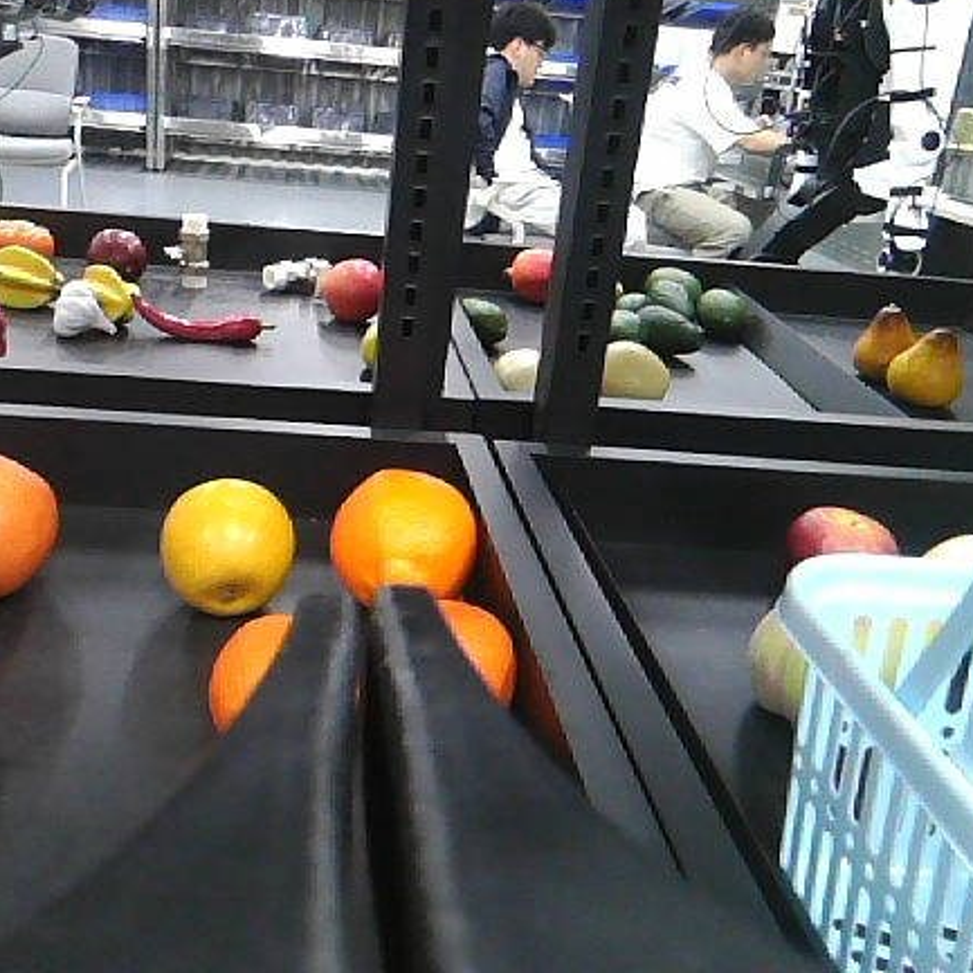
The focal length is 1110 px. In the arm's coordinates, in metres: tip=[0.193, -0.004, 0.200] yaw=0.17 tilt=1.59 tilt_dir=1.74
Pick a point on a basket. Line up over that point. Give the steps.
Basket: pixel (947, 837)
Where the gripper would land: (369, 666)
Gap right in the image ~ 0.201 m
Gap up in the image ~ 0.168 m (as if seen from straight overhead; perspective puts the point's pixel below the landing spot)
Image right, in the arm's axes = (cos(yaw), sin(yaw)) = (cos(0.17), sin(0.17)) = (0.986, 0.169)
Image up, in the arm's axes = (-sin(yaw), cos(yaw)) = (-0.169, 0.986)
Move = gap right * image right + gap up * image up = 0.201 * (0.986, 0.169) + 0.168 * (-0.169, 0.986) = (0.170, 0.200) m
Target = tip + move = (0.193, -0.004) + (0.170, 0.200) = (0.363, 0.196) m
Length of the move = sqrt(0.170**2 + 0.200**2) = 0.262 m
Lined up already (within 0.02 m)? 0.262 >= 0.02, so no
